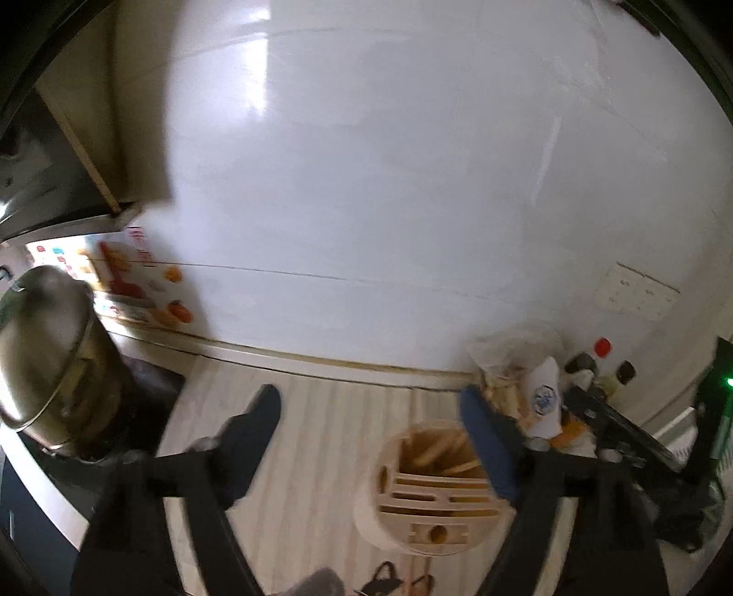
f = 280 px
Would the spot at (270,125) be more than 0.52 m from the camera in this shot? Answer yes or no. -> No.
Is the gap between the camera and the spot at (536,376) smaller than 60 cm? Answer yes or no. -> Yes.
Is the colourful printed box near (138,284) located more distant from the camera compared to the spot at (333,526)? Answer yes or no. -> Yes.
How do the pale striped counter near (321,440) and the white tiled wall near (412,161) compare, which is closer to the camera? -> The white tiled wall.
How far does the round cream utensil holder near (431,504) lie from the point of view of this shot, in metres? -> 0.204 m.
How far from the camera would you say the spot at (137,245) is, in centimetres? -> 32.6 cm.
